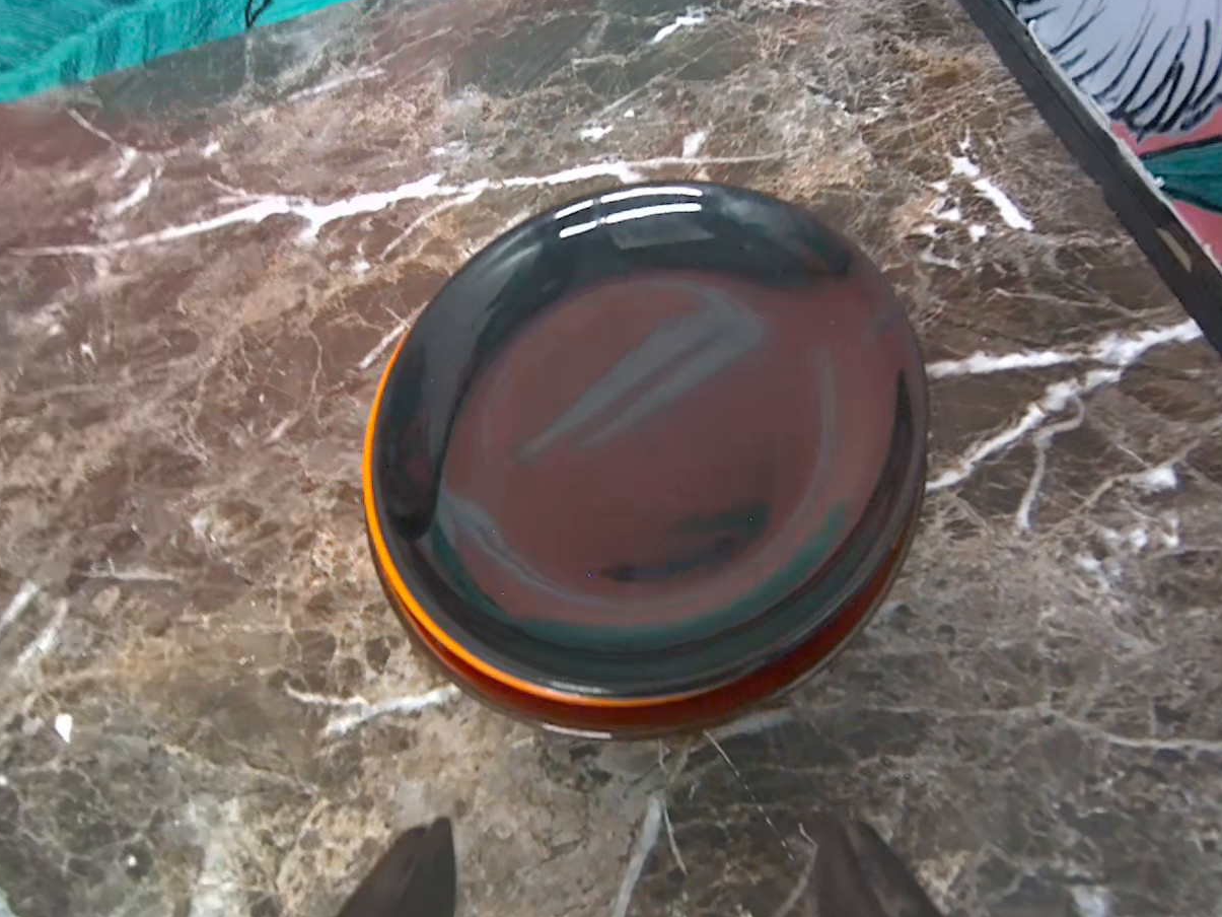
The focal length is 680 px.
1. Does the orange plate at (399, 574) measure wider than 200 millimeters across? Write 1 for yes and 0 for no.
0
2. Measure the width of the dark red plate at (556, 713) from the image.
144 millimeters
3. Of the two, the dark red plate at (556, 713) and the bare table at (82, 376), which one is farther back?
It would be the bare table.
